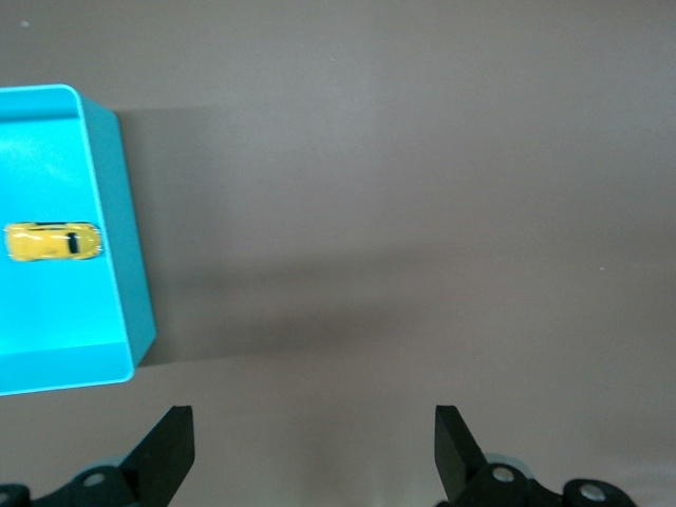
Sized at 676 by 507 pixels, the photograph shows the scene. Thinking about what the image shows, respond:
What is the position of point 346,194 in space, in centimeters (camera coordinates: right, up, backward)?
(0.7, 8.3, -53.6)

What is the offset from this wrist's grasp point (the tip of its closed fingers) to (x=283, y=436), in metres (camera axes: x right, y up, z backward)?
(-0.075, -0.203, -0.440)

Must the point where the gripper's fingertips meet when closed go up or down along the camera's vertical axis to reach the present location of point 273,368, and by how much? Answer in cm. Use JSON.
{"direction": "down", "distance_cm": 9.4}

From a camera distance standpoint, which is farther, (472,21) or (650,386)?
(650,386)

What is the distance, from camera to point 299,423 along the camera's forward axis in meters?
0.601

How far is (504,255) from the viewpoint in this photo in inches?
22.47

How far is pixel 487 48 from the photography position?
20.09 inches

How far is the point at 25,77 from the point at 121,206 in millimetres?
191

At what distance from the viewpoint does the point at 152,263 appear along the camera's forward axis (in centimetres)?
53.6

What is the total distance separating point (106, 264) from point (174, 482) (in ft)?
1.583

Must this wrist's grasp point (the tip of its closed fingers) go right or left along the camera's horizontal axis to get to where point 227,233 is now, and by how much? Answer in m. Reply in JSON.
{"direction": "left", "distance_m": 0.138}

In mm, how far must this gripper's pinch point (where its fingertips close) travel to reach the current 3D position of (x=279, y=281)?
398

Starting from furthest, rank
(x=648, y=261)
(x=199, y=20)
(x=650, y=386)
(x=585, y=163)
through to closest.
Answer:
(x=650, y=386), (x=648, y=261), (x=585, y=163), (x=199, y=20)

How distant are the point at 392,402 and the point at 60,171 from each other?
1.785 feet

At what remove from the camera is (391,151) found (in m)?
0.529

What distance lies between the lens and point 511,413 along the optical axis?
62.6cm

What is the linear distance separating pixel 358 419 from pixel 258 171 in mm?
385

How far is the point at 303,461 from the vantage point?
61.6 cm

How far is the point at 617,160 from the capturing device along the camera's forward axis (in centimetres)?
55.4

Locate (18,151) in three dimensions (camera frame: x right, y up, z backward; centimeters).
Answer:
(-39.6, 13.1, -49.7)

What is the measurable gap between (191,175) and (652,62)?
61.3 cm

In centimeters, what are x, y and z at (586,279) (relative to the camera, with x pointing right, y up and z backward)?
(35.5, -3.1, -58.8)

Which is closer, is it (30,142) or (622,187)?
(30,142)

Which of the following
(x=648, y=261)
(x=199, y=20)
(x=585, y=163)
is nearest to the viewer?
(x=199, y=20)

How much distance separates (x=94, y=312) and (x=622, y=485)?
33.97 inches

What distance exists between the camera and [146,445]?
120mm

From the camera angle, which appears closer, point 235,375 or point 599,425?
point 235,375
